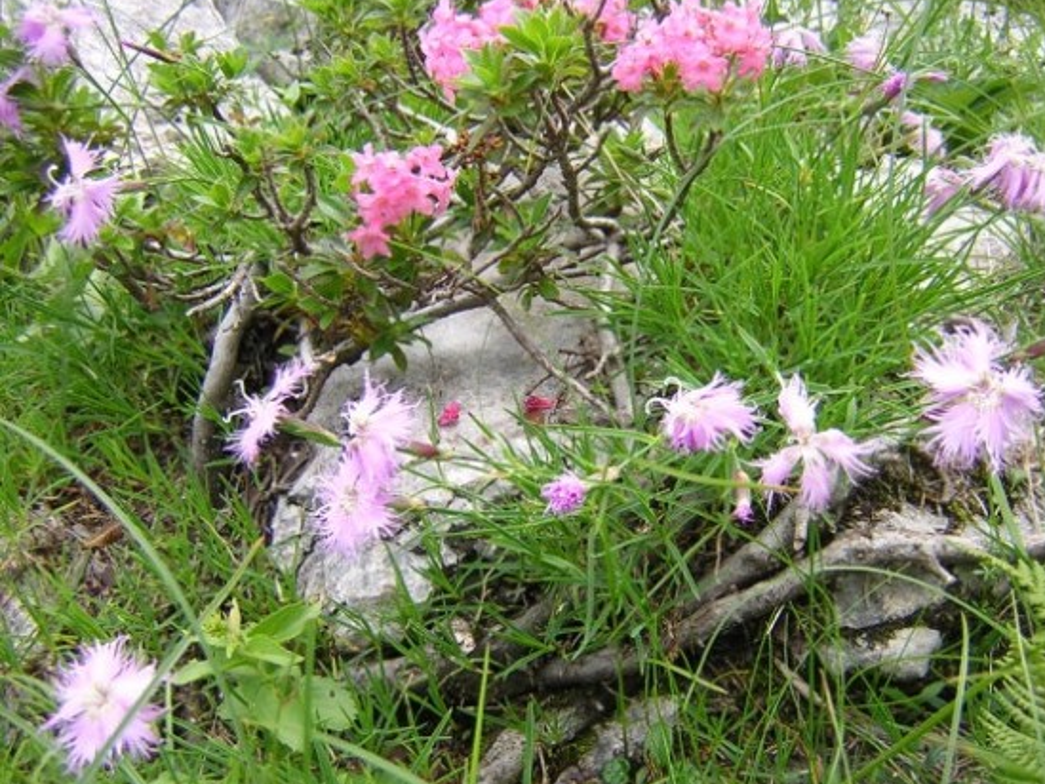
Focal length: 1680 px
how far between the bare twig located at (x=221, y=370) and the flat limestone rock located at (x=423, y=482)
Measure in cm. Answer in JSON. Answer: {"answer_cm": 9}
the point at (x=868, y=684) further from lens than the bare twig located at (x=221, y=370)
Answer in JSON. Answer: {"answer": false}
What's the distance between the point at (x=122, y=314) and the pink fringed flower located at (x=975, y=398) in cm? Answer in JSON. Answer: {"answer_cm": 33}
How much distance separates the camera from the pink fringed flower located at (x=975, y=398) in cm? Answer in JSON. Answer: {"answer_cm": 46}
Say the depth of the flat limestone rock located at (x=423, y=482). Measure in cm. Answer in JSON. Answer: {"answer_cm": 56}
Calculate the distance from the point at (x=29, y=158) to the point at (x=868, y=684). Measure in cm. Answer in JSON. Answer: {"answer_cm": 34}
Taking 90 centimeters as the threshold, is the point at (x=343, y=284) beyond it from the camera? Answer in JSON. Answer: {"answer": false}
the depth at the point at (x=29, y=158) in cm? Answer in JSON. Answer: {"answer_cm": 59}
